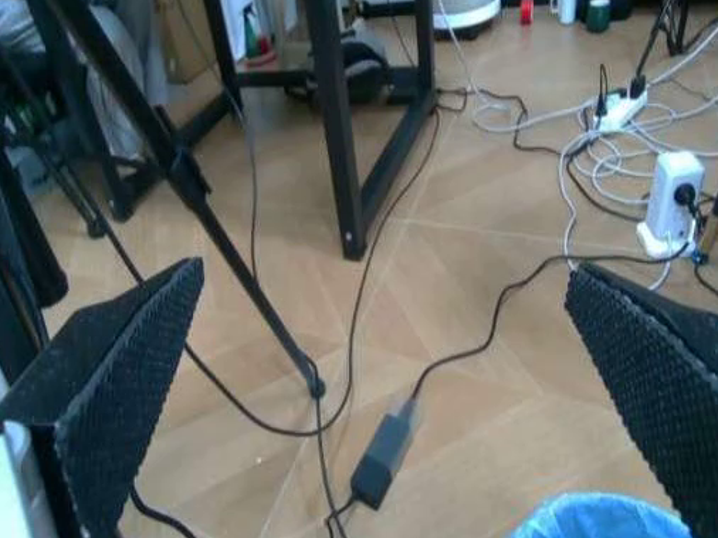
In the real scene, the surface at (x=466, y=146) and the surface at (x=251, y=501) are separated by one hundred eight centimetres, point to point.
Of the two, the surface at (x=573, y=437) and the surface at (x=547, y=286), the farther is the surface at (x=547, y=286).
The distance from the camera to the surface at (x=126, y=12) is one hundred forty centimetres.
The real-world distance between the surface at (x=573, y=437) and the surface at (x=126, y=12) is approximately one hundred forty-eight centimetres.
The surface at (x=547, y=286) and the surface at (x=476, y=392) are twenty-nine centimetres apart.
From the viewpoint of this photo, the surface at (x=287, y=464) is eighty-five centimetres away.
